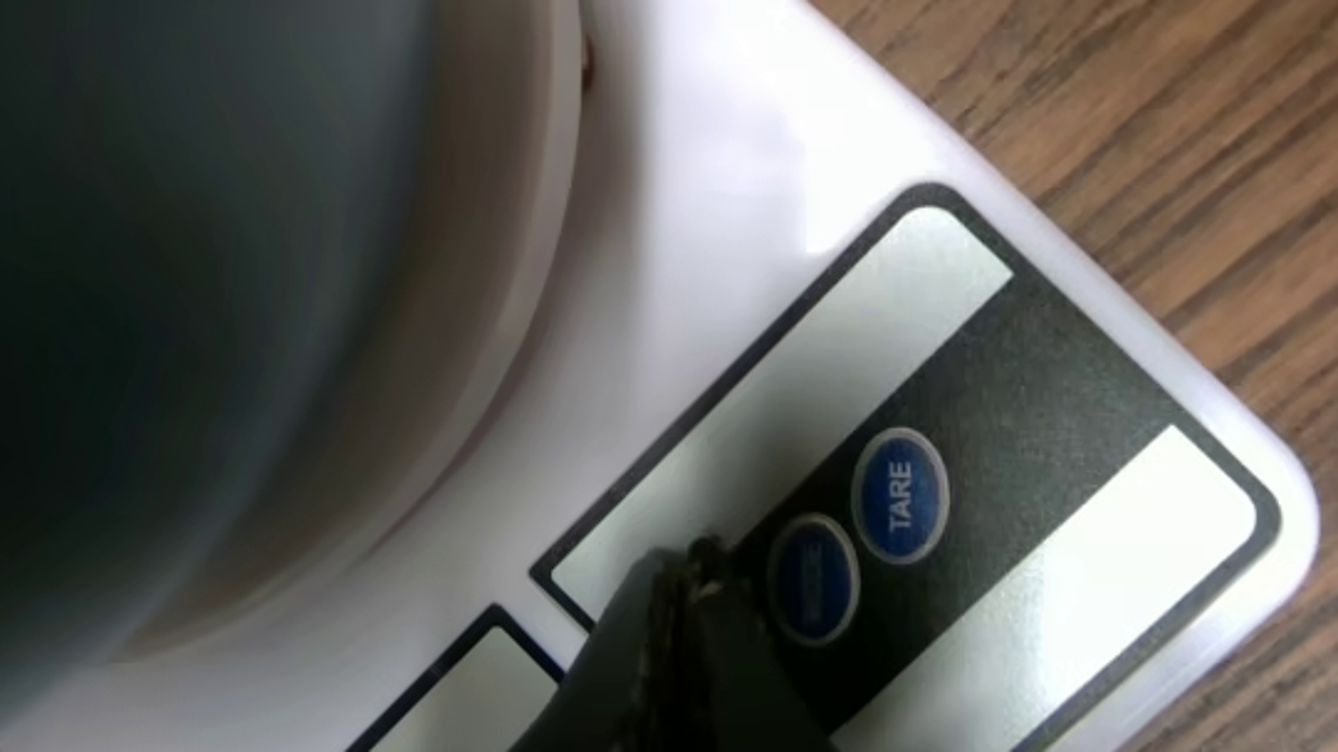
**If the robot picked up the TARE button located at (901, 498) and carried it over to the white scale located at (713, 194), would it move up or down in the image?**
up

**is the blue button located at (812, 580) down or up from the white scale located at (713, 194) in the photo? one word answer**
down

